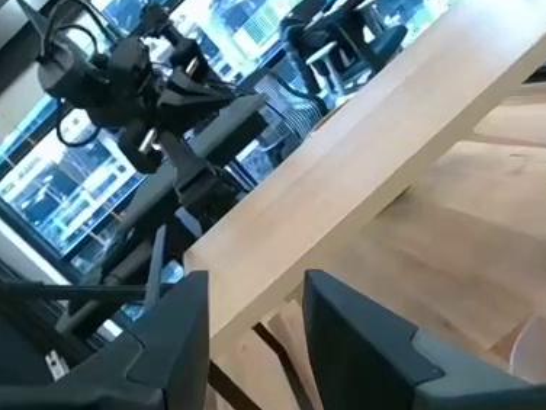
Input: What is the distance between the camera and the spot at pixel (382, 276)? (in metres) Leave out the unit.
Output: 0.472
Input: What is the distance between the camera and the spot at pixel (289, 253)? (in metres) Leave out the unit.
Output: 0.276
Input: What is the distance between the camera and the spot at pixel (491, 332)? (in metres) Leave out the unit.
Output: 0.335
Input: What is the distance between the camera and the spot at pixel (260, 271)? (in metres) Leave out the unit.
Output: 0.283
